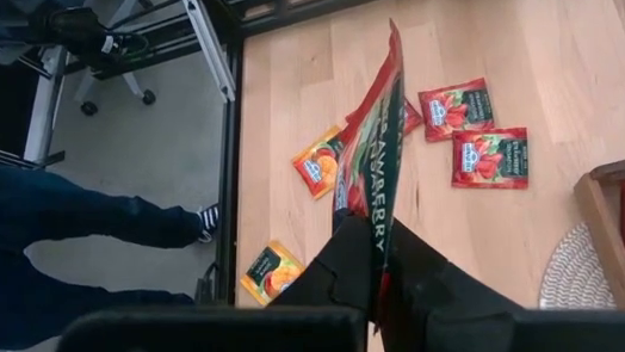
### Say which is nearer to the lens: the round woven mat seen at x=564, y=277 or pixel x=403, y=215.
The round woven mat seen at x=564, y=277

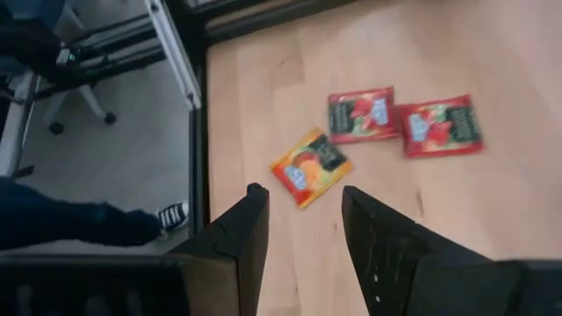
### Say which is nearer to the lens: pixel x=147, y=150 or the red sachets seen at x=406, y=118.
The red sachets seen at x=406, y=118

